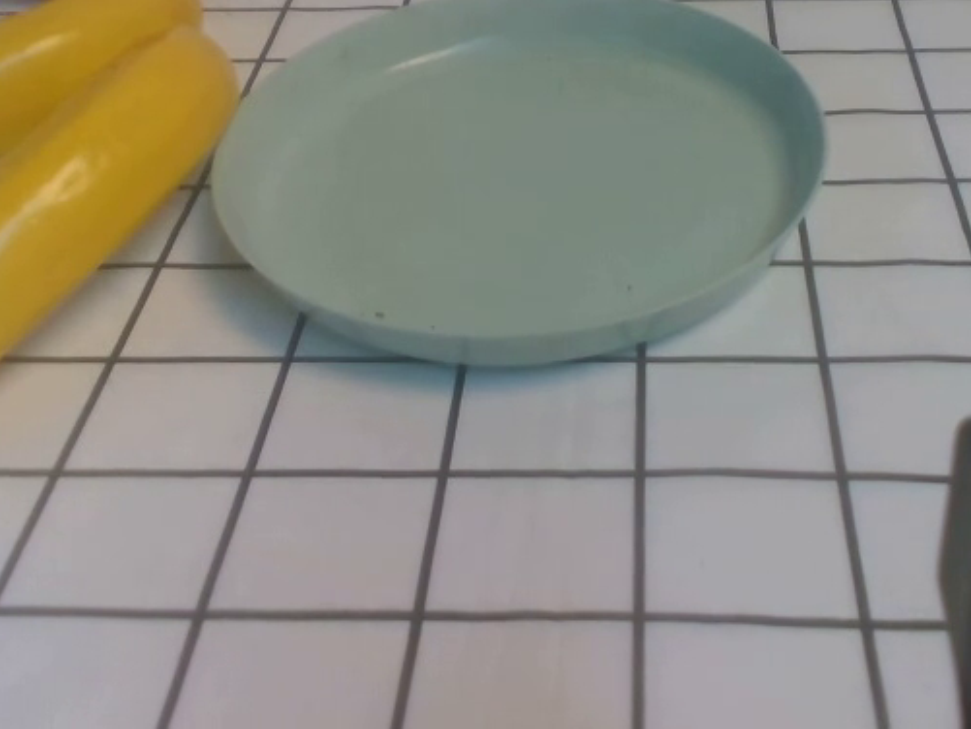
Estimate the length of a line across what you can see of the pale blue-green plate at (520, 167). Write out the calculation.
Real size ≈ 18.9 cm
Edges: (210, 177), (820, 177)
Size in pixels = 820 - 210 = 610 px
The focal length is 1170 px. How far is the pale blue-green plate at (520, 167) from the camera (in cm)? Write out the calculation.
Distance from the camera = focal length * real size / size in pixels = 1170 * 18.9 / 610 = 36.3 cm
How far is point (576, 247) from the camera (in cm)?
36.1
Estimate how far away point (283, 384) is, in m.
0.33
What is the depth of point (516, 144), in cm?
40.3
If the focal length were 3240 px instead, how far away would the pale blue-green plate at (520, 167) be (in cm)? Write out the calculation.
Distance from the camera = focal length * real size / size in pixels = 3240 * 18.9 / 610 = 100.4 cm
